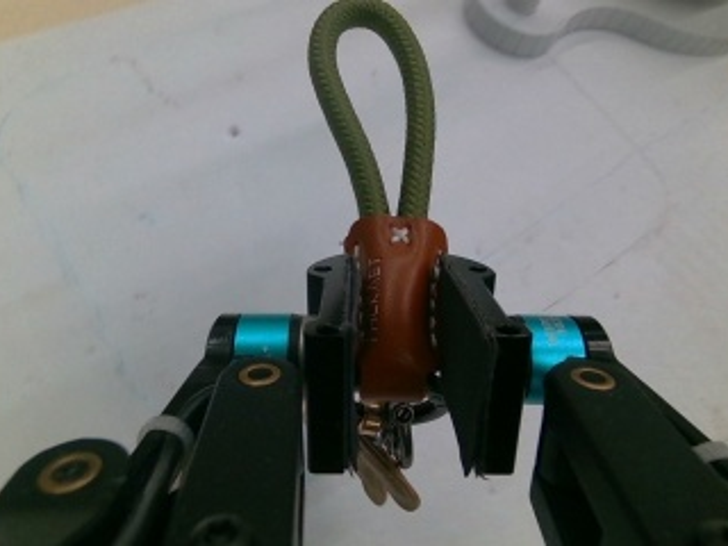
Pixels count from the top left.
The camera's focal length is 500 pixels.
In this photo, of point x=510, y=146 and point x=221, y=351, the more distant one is point x=510, y=146.
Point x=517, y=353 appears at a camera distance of 7.3 centimetres.
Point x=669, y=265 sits 25.5 centimetres from the camera.
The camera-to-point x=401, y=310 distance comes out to 9.1 centimetres.
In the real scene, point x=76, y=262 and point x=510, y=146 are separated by 21.5 centimetres, point to point.
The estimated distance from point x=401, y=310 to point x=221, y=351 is 3.3 centimetres.
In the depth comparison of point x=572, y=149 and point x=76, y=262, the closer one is point x=76, y=262.
